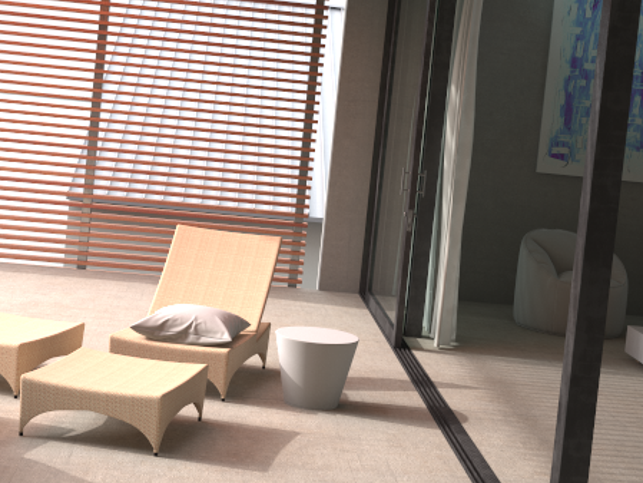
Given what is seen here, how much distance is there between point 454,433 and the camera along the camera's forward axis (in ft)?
22.5

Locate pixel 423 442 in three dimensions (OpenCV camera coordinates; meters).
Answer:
(0.53, 1.04, 6.67)

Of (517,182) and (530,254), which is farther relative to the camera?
(517,182)

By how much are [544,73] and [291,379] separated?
5.31 m

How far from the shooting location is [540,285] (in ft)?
33.6

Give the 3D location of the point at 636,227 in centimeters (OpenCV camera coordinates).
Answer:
(290, -13, 1160)

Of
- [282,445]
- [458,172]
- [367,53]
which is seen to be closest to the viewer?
[282,445]

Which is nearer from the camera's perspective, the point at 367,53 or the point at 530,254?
the point at 530,254

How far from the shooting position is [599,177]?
16.4ft

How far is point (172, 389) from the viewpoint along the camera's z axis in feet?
19.9

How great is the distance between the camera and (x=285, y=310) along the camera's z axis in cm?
1026

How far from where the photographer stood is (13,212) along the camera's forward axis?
16.4 meters

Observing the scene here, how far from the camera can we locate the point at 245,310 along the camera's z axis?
7780 mm

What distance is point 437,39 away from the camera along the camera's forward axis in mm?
9248

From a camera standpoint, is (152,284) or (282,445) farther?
(152,284)

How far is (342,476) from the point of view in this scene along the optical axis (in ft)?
19.5

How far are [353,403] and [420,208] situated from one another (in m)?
2.41

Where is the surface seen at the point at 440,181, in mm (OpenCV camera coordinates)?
(894, -454, 9478)

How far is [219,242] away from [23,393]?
2.30 m

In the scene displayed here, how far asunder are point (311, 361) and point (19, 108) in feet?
43.5

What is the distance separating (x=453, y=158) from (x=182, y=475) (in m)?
4.09

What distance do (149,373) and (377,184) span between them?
15.6 ft

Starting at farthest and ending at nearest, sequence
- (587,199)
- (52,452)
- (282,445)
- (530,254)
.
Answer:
(530,254)
(282,445)
(52,452)
(587,199)
